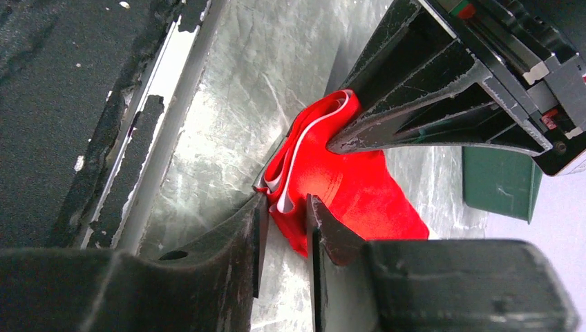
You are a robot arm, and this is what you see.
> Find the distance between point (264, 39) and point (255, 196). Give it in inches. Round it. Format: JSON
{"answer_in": 3}
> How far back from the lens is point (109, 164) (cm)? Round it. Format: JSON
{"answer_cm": 10}
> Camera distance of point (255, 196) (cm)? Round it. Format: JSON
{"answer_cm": 14}
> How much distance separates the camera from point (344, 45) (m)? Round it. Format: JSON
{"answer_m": 0.19}
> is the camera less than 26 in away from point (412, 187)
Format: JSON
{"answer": true}
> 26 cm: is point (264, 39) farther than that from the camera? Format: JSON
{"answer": false}
